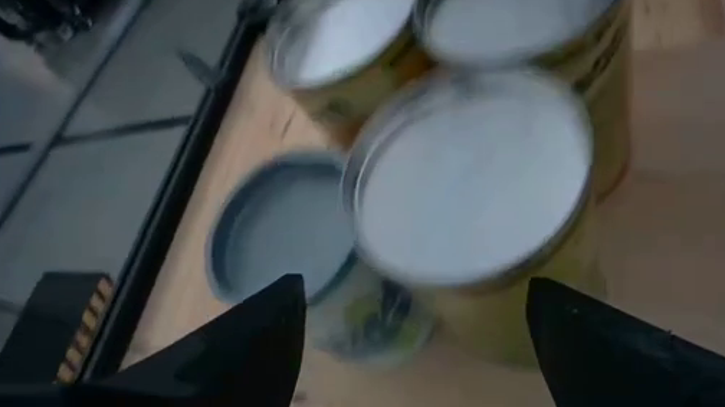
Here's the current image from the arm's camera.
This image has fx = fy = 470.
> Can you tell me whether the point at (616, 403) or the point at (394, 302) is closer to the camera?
The point at (616, 403)
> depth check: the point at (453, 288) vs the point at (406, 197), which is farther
The point at (406, 197)
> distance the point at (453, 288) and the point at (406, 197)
0.035 metres
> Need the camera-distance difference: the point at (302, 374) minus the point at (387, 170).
0.082 metres
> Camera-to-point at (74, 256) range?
2.005 metres
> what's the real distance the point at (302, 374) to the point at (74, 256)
2.136 metres
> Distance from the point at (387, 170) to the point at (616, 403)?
0.097 metres
